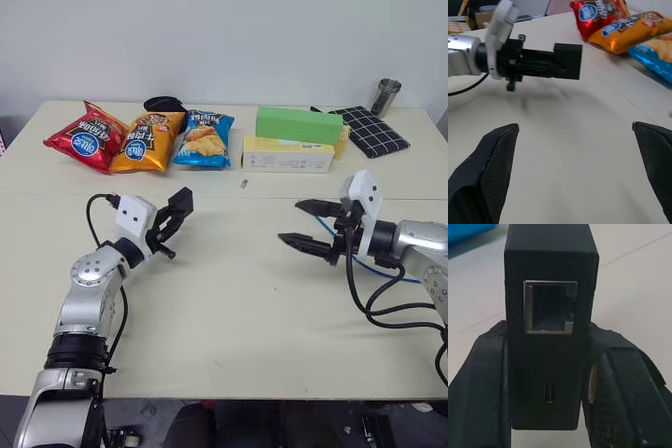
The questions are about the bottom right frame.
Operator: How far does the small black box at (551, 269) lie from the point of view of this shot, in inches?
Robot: I'd estimate 2.9 inches.
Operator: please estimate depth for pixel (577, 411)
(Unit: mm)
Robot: About 95 millimeters from the camera.
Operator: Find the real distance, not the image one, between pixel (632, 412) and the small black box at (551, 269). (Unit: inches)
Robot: Estimated: 1.3 inches.
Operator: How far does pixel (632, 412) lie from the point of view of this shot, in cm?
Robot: Its depth is about 6.6 centimeters.
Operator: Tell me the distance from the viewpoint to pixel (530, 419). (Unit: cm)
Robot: Estimated at 9.6 centimeters.
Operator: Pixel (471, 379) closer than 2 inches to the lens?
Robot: No.
